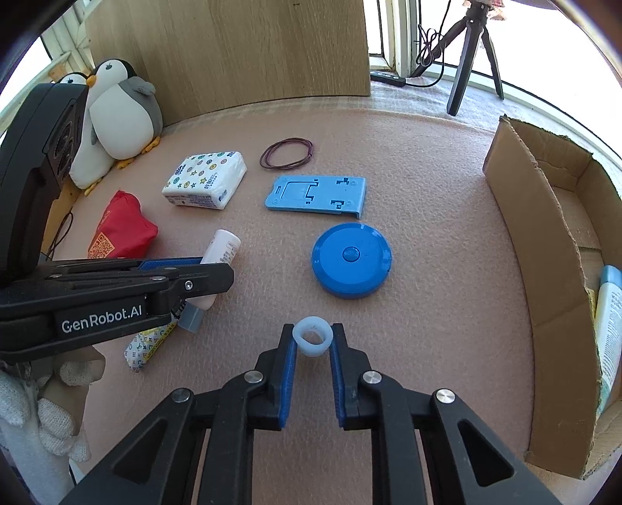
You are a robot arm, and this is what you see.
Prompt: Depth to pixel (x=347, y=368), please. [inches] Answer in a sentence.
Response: The distance between the lens and pixel (x=347, y=368) is 3.3 inches.

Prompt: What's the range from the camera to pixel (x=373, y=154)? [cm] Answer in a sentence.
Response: Pixel (x=373, y=154) sits 20.0 centimeters from the camera.

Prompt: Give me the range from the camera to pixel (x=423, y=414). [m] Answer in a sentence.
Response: Pixel (x=423, y=414) has a depth from the camera of 0.061 meters.

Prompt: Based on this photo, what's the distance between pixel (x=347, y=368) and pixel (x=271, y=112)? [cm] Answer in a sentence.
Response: The Euclidean distance from pixel (x=347, y=368) to pixel (x=271, y=112) measures 32.4 centimeters.

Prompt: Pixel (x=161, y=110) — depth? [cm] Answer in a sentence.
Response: In this image, the depth of pixel (x=161, y=110) is roughly 31.6 centimeters.

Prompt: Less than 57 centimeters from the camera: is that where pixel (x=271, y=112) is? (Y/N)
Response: Y

